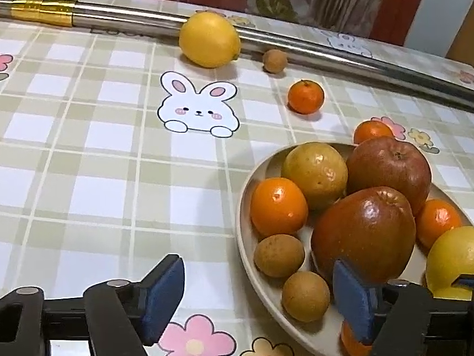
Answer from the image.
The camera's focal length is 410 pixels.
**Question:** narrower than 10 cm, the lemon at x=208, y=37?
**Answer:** yes

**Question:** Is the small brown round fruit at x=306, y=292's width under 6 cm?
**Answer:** yes

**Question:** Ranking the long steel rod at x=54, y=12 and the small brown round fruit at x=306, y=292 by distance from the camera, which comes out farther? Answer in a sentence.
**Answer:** Of the long steel rod at x=54, y=12 and the small brown round fruit at x=306, y=292, the camera is farther from the long steel rod.

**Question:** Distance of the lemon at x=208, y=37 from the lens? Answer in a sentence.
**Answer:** The distance between the lens and the lemon at x=208, y=37 is 38.1 cm.

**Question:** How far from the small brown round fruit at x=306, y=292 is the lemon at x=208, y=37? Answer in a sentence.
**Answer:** As the crow flies, the lemon at x=208, y=37 to the small brown round fruit at x=306, y=292 is 26.6 cm.

